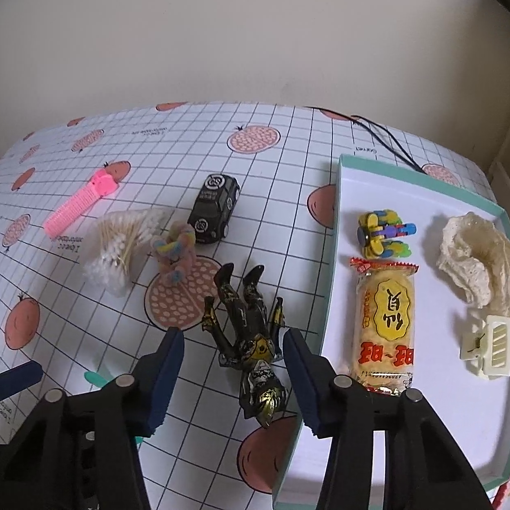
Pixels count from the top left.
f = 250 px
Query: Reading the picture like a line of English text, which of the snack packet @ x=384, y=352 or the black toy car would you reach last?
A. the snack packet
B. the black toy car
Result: A.
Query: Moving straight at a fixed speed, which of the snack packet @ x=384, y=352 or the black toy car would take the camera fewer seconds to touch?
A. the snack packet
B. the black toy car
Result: A.
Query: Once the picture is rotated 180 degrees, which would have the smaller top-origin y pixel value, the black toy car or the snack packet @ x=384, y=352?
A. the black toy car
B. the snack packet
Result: B.
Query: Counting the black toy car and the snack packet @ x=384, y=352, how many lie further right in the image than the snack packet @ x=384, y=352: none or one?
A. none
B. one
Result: A.
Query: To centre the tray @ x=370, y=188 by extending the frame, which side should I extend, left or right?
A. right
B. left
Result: A.
